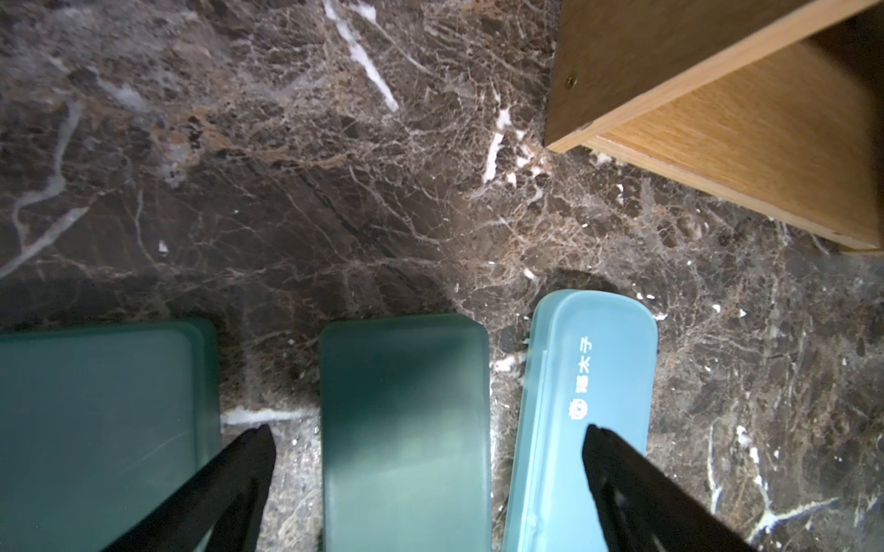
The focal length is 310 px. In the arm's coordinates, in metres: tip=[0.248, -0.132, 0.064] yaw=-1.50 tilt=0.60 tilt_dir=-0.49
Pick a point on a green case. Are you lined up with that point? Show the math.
Green case: at (403, 372)
Spot straight below the gripper: (413, 411)
Error right in the picture ≈ -0.004 m
Error up in the picture ≈ 0.013 m
Picture right, in the arm's axes = (cos(yaw), sin(yaw)) = (cos(-1.50), sin(-1.50)) = (0.071, -0.997)
Picture up, in the arm's axes = (-sin(yaw), cos(yaw)) = (0.997, 0.071)
Move = error right * picture right + error up * picture up = -0.004 * (0.071, -0.997) + 0.013 * (0.997, 0.071) = (0.013, 0.005) m
New position = tip + move = (0.248, -0.132) + (0.013, 0.005) = (0.261, -0.127) m
Distance to move = sqrt(0.013^2 + 0.005^2) = 0.014 m
Lined up (within 0.02 m)? 0.014 < 0.02, so yes
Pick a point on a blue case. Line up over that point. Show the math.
Blue case: at (594, 330)
Spot straight below the gripper: (413, 411)
Error right in the picture ≈ 0.096 m
Error up in the picture ≈ 0.022 m
Picture right, in the arm's axes = (cos(yaw), sin(yaw)) = (cos(-1.50), sin(-1.50)) = (0.071, -0.997)
Picture up, in the arm's axes = (-sin(yaw), cos(yaw)) = (0.997, 0.071)
Move = error right * picture right + error up * picture up = 0.096 * (0.071, -0.997) + 0.022 * (0.997, 0.071) = (0.029, -0.094) m
New position = tip + move = (0.248, -0.132) + (0.029, -0.094) = (0.277, -0.226) m
Distance to move = sqrt(0.029^2 + (-0.094)^2) = 0.098 m
Lined up before moving (within 0.02 m)? 0.098 >= 0.02, so no
